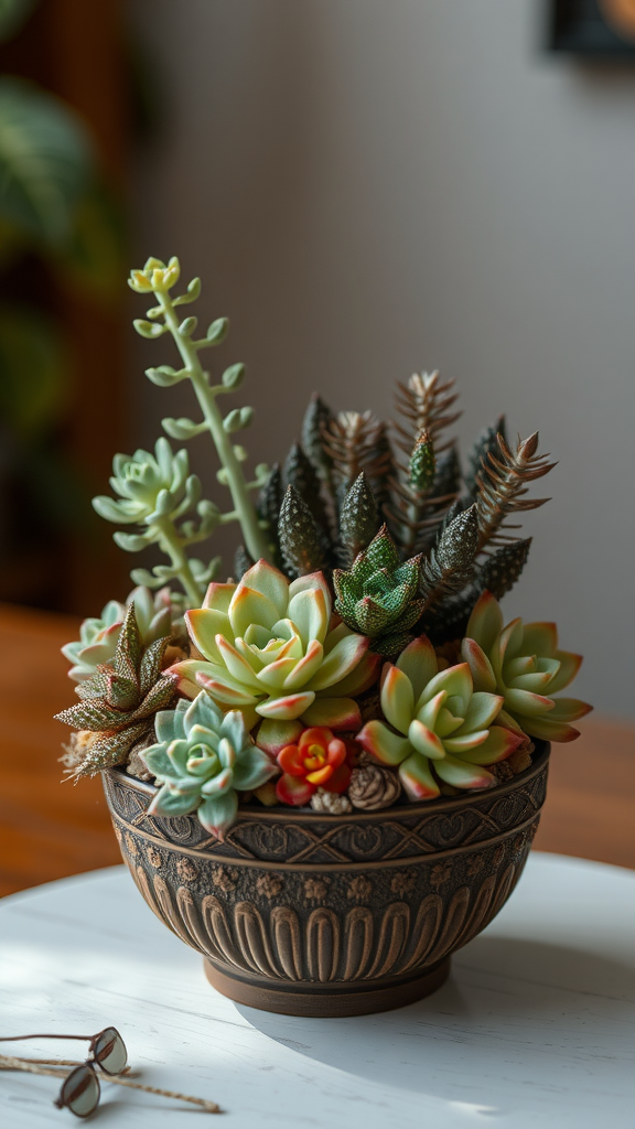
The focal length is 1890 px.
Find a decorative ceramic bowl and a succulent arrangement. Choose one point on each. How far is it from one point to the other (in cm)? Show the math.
Decorative ceramic bowl: at (333, 892), depth ≈ 82.5 cm
Succulent arrangement: at (315, 606), depth ≈ 82.4 cm
Gap across the image ≈ 12.5 cm
Depth gap = 82.5 − 82.4 = 0.1 cm
Total distance = √(gap across the image² + depth gap²) = √(12.5² + 0.1²) = 12.5 cm
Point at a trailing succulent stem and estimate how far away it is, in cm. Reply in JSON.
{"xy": [203, 389], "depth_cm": 89.7}
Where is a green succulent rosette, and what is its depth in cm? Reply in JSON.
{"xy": [278, 655], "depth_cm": 81.4}
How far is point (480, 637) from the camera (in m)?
0.869
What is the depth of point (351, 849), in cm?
81.6
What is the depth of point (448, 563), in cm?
83.9
